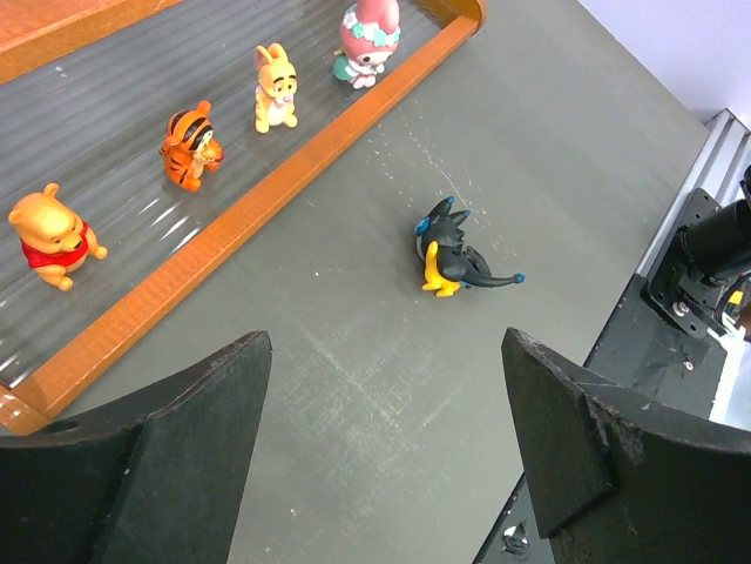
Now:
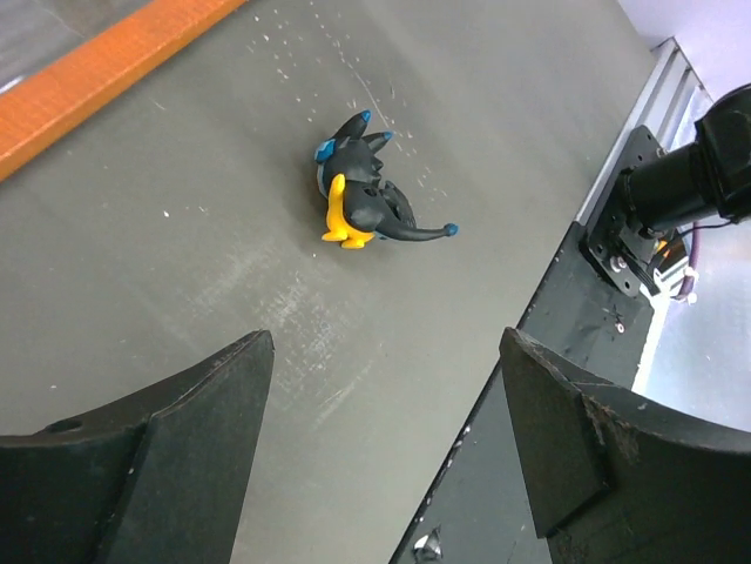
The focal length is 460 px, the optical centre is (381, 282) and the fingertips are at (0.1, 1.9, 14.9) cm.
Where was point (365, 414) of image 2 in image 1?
[459, 421]
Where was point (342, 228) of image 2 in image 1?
[436, 279]
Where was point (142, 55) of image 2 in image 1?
[306, 174]
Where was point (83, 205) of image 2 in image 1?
[268, 268]
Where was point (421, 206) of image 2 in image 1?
[495, 264]
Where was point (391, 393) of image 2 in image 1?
[479, 407]
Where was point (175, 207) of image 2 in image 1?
[322, 269]
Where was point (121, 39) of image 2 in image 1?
[293, 166]
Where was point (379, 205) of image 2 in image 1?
[463, 262]
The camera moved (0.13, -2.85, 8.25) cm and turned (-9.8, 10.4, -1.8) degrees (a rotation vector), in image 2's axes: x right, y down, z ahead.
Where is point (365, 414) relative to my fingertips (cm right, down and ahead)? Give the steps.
Match in image 1: (459, 421)
Lens distortion: small
Without the rotation = (459, 421) rotated by (9.8, -10.4, 1.8) degrees = (370, 338)
Parallax in y = 338 − 414 = -76 px
Pixels from centre = 338 − 282 = 56 px
Depth = (focal length × move down − pixels from centre × move ahead) ÷ parallax = (460 × (-2.85) − 56 × 8.25) ÷ (-76) = (-1311 − 462) ÷ (-76) = -1773 ÷ (-76) = 23.3 cm
Right of the camera = (x − centre x) × depth ÷ focal length = (365 − 381) × 23.3 ÷ 460 = -0.8 cm
Down from the camera = (y − centre y) × depth ÷ focal length = (414 − 282) × 23.3 ÷ 460 = 6.7 cm
From the fingertips = (right, down, depth) − fingertips = (-0.8, 6.7, 23.3) − (0.1, 1.9, 14.9) = (-0.9, 4.8, 8.4) cm
Between the fingers? no
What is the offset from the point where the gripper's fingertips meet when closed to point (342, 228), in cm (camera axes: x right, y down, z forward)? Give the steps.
Match in image 1: (436, 279)
Lens distortion: small
Without the rotation = (436, 279) rotated by (9.8, -10.4, 1.8) degrees = (354, 200)
Parallax in y = 200 − 228 = -28 px
Pixels from centre = 200 − 282 = -82 px
Depth = (focal length × move down − pixels from centre × move ahead) ÷ parallax = (460 × (-2.85) − (-82) × 8.25) ÷ (-28) = (-1311 − (-676.5)) ÷ (-28) = -634.5 ÷ (-28) = 22.7 cm
Right of the camera = (x − centre x) × depth ÷ focal length = (342 − 381) × 22.7 ÷ 460 = -1.9 cm
Down from the camera = (y − centre y) × depth ÷ focal length = (228 − 282) × 22.7 ÷ 460 = -2.7 cm
From the fingertips = (right, down, depth) − fingertips = (-1.9, -2.7, 22.7) − (0.1, 1.9, 14.9) = (-2.0, -4.6, 7.8) cm
Between the fingers? no
